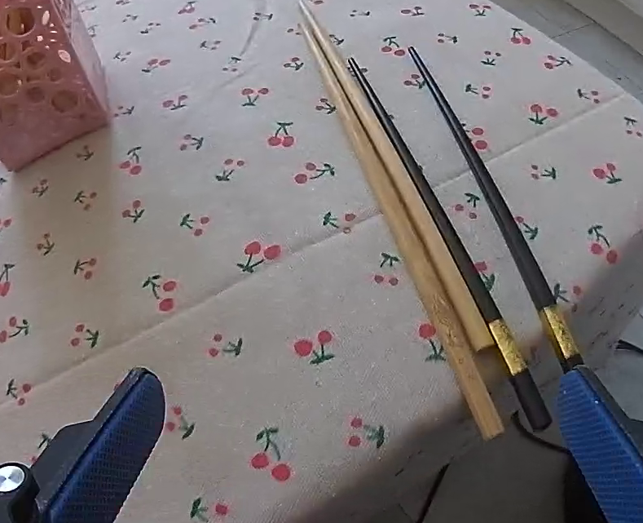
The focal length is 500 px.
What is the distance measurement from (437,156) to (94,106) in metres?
0.176

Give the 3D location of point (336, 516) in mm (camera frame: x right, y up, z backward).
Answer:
(4, -87, -156)

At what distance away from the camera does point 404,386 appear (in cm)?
16.4

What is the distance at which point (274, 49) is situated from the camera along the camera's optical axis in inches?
10.49

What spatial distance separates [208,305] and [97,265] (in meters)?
0.058

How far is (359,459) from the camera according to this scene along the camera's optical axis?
15.4 centimetres

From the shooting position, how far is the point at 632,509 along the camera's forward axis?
0.066 meters

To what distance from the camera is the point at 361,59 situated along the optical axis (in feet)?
0.837

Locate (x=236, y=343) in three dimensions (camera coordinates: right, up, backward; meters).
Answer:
(-0.031, -0.030, -0.179)

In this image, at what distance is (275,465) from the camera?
15.6 cm

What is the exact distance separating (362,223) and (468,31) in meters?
0.150

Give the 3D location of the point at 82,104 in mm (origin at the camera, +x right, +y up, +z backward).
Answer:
(-126, 79, -233)

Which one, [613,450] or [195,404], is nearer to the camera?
[613,450]

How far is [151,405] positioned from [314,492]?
2.82 inches

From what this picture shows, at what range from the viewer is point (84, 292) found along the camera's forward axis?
7.71 inches

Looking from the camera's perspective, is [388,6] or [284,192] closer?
[284,192]

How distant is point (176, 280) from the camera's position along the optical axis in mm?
195

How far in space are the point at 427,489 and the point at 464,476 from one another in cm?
3.3

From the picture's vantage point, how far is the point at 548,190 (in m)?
0.199

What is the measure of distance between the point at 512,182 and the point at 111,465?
186mm

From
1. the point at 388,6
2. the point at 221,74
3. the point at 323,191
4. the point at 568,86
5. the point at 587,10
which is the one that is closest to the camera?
the point at 323,191

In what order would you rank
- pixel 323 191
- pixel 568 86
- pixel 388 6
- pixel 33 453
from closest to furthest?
pixel 33 453
pixel 323 191
pixel 568 86
pixel 388 6

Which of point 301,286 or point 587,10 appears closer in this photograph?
point 301,286
